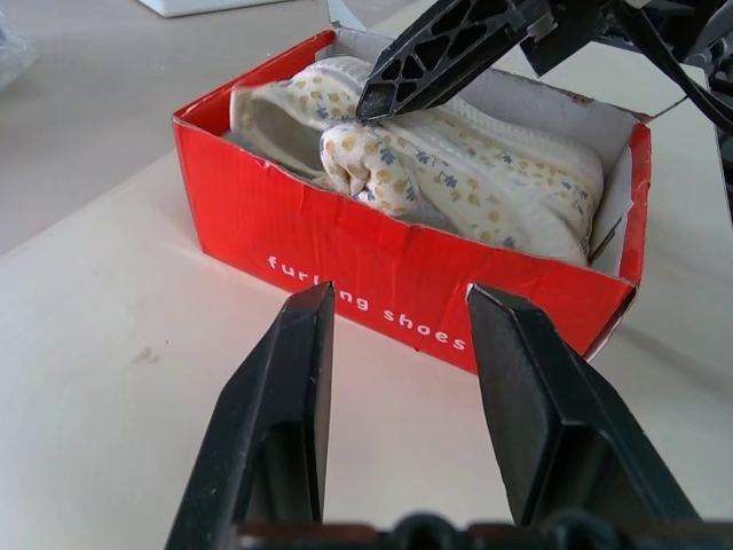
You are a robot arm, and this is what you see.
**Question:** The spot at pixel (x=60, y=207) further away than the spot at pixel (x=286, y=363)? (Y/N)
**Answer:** Y

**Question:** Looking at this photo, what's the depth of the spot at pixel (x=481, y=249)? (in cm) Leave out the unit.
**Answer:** 15.8

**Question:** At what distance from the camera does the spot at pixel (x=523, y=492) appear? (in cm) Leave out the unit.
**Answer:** 7.1

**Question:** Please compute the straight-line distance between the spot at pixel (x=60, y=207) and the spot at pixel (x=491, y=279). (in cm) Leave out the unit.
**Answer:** 23.3

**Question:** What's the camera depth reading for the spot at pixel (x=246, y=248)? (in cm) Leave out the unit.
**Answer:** 21.5

